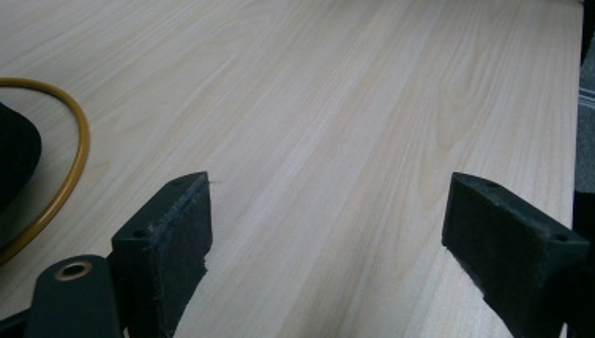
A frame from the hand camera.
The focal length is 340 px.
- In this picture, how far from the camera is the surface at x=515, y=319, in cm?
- 7.3 cm
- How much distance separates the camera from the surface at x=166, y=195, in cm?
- 8.5 cm
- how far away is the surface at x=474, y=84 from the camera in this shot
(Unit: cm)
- 23.3 cm
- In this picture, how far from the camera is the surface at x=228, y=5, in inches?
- 11.6 in
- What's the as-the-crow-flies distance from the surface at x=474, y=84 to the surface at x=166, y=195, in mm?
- 223 mm
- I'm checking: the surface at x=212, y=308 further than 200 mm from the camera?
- no
